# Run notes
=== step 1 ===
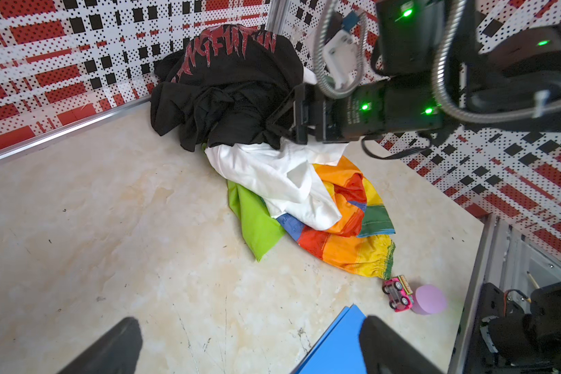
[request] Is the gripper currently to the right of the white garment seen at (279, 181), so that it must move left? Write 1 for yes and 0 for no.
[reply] 0
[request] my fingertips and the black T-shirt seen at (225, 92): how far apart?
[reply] Straight-line range from the fingertips to the black T-shirt seen at (225, 92): 35.6 centimetres.
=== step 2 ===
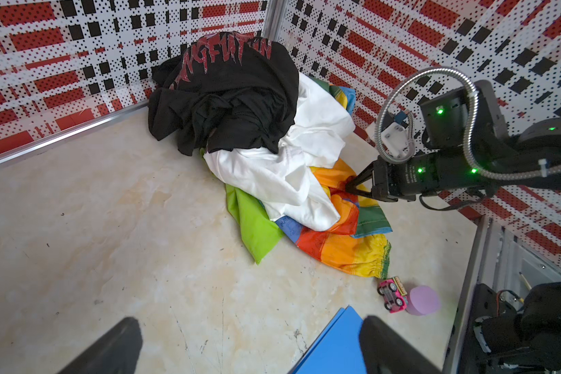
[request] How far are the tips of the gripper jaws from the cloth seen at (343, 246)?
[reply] The gap from the gripper tips to the cloth seen at (343, 246) is around 35.1 centimetres.
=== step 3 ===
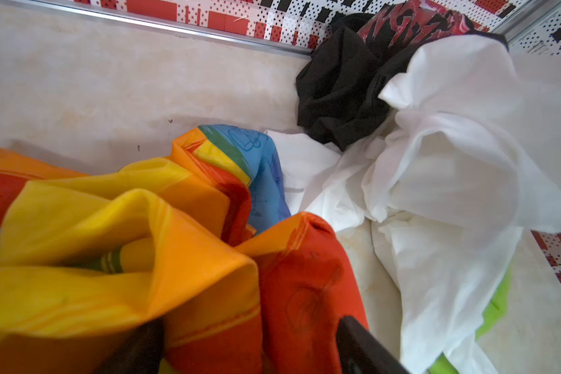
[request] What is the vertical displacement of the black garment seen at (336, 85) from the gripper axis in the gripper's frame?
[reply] The up/down offset of the black garment seen at (336, 85) from the tool axis, in the gripper's frame, is 7.6 centimetres up.
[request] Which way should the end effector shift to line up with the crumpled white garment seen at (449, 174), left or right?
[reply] To bring the tool in line with the crumpled white garment seen at (449, 174), nudge it right.
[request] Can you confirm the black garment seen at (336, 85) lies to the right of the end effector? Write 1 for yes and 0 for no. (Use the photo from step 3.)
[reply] 1
